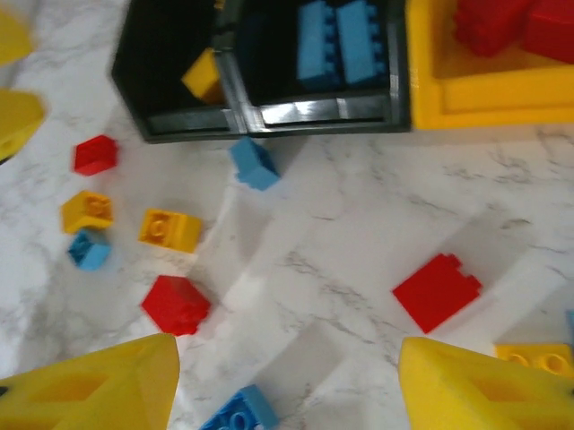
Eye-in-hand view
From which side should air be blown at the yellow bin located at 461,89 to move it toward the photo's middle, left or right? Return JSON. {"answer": "right"}
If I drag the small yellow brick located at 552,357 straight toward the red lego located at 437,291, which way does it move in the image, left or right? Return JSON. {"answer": "left"}
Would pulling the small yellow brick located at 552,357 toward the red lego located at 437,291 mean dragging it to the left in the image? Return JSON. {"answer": "yes"}
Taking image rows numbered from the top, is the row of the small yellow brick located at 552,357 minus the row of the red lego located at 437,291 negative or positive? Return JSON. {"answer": "positive"}
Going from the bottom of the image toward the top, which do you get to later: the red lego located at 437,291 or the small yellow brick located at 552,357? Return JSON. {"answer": "the red lego"}
